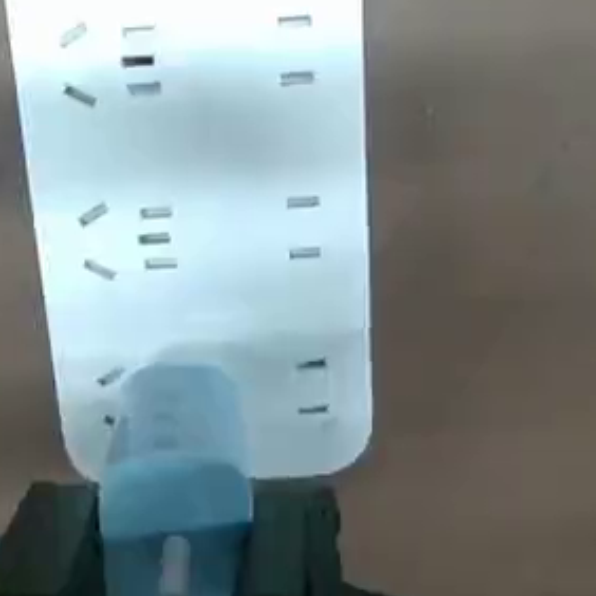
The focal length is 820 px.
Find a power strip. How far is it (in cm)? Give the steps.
Location: (180, 70)
Endpoints: (19, 118), (364, 108)
Span in the image = sqrt((364 - 19)^2 + (118 - 108)^2) = 345 px
Physical span ≈ 8.0 cm
Distance = focal length * physical span / span in the image = 820 * 8.0 / 345 = 19.0 cm
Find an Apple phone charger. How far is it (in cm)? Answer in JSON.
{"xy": [172, 482], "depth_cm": 12.9}
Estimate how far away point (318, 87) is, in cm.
18.9
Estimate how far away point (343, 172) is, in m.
0.194
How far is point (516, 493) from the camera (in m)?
0.245
